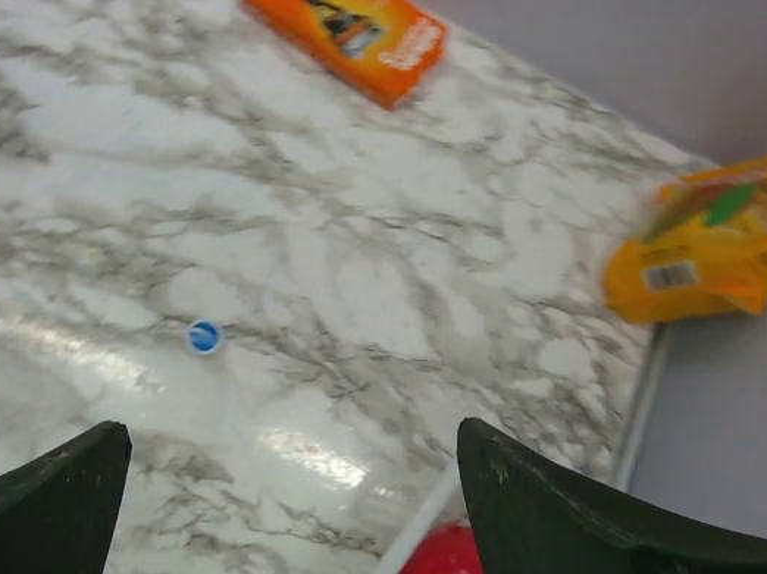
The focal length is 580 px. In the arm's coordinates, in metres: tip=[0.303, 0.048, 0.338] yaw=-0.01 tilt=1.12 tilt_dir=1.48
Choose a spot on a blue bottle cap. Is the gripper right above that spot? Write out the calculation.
Blue bottle cap: at (203, 336)
Where the gripper would land: (240, 475)
Offset right in the image ≈ -0.031 m
Offset up in the image ≈ 0.108 m
Image right, in the arm's axes = (cos(yaw), sin(yaw)) = (cos(-0.01), sin(-0.01)) = (1.000, -0.010)
Image up, in the arm's axes = (-sin(yaw), cos(yaw)) = (0.010, 1.000)
Move = offset right × image right + offset up × image up = -0.031 × (1.000, -0.010) + 0.108 × (0.010, 1.000) = (-0.030, 0.108) m
New position = tip + move = (0.303, 0.048) + (-0.030, 0.108) = (0.273, 0.156) m
Length of the move = √((-0.030)² + 0.108²) = 0.112 m
Lined up (within 0.02 m)? 0.112 ≥ 0.02, so no
